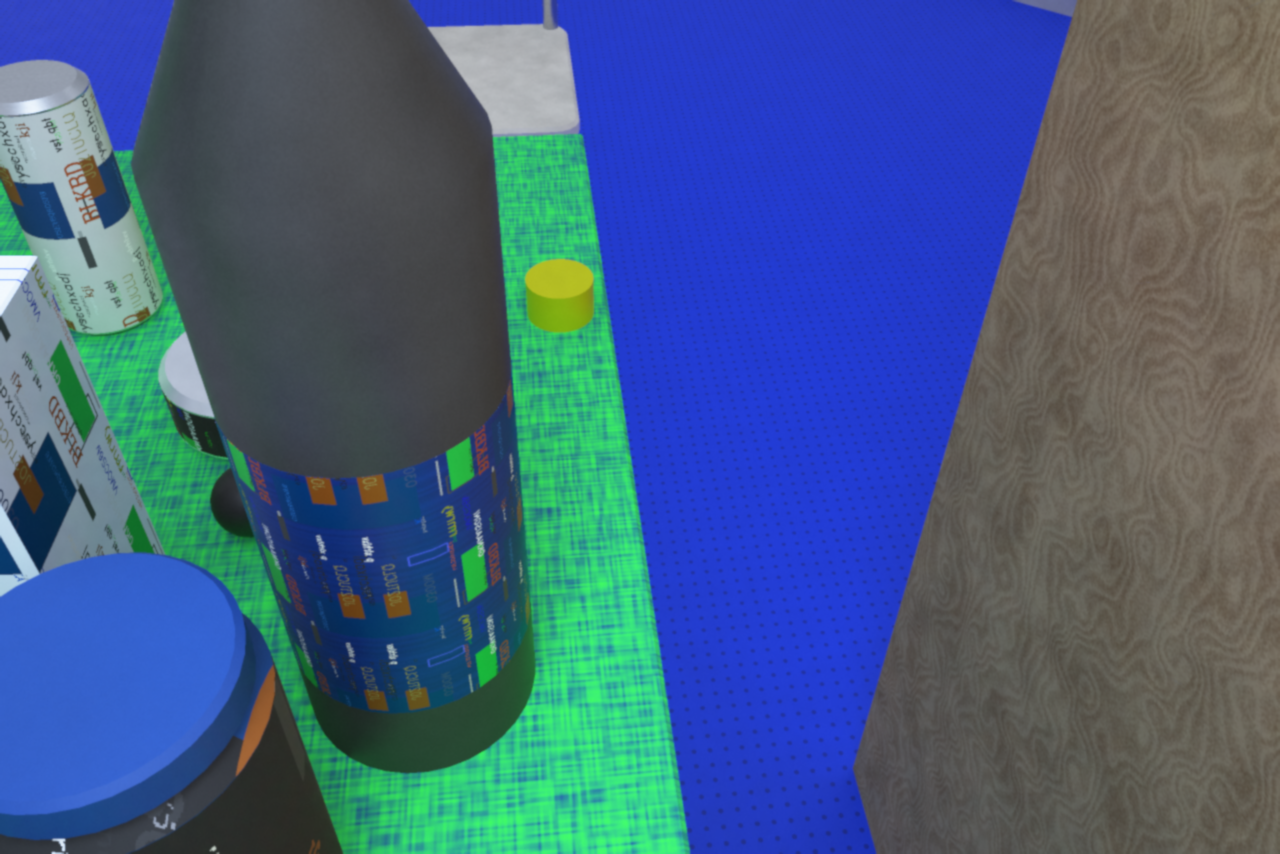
[request] The can @ <73, 199> is how far from the cylinder @ <560, 295> (millimetres)?
[reply] 242
[request] The cylinder @ <560, 295> — depth (millimetres)?
[reply] 579
[request] Verify: width of the cylinder @ <560, 295> > 15 millimetres? Answer yes or no.
[reply] yes
